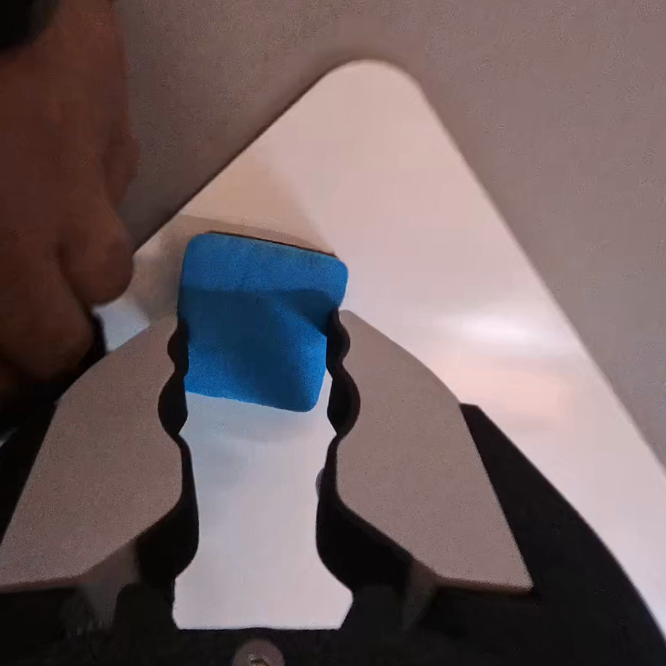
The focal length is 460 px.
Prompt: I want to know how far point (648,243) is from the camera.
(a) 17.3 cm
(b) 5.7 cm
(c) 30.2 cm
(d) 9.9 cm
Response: (a)

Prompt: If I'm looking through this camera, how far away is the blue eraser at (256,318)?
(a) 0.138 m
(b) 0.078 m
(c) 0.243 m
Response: (a)

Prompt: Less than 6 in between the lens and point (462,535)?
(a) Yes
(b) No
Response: (a)

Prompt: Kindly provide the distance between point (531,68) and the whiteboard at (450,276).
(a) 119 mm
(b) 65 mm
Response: (b)

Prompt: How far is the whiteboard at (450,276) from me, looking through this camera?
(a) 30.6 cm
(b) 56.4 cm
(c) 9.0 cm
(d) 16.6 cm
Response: (d)

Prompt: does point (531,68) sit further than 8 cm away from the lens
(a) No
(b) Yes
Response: (b)

